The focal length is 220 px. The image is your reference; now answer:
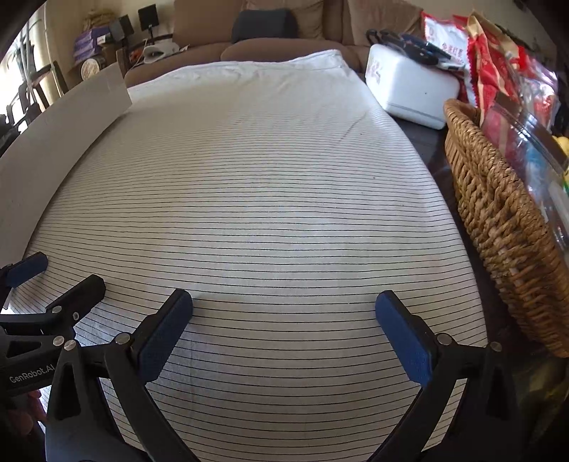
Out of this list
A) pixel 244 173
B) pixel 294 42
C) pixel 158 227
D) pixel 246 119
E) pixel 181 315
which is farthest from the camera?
pixel 294 42

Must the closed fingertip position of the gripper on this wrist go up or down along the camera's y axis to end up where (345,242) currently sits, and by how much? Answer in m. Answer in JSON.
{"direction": "up", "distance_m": 0.029}

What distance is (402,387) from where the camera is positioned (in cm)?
8.1

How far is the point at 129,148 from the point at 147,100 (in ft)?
0.717

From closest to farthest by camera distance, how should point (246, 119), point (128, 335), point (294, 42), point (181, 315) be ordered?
point (128, 335) → point (181, 315) → point (246, 119) → point (294, 42)

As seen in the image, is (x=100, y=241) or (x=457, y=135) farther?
(x=100, y=241)

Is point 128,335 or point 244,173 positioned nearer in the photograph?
point 128,335

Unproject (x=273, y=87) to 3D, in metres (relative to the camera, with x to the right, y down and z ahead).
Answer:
(-0.015, -0.240, 0.312)

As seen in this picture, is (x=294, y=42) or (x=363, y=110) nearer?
(x=363, y=110)

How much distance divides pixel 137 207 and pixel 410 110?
0.347m

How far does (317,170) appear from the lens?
17.8cm

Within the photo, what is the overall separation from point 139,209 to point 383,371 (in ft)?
0.676

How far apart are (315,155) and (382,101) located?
0.170 m

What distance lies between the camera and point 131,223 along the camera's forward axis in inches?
5.79

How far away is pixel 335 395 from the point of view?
3.29 inches

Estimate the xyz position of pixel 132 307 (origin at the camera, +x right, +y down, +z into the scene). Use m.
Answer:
(-0.094, 0.048, 0.108)

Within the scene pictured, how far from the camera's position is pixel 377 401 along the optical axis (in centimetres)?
7.9

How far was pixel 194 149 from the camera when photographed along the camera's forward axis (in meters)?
0.203

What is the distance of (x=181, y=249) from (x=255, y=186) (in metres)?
0.074

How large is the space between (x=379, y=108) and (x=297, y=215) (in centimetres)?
22.8

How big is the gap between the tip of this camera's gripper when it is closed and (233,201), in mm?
74

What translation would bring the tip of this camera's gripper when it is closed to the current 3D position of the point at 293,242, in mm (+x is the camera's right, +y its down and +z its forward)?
(6, -29, 8)

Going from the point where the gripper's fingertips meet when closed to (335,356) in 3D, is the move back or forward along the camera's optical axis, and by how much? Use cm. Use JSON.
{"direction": "back", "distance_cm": 3.3}

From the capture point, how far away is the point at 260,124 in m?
0.230

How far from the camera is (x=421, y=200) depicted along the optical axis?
159mm

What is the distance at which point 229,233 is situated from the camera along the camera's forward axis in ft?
0.464

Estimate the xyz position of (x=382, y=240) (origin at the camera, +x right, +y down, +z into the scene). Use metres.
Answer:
(0.068, 0.007, 0.137)
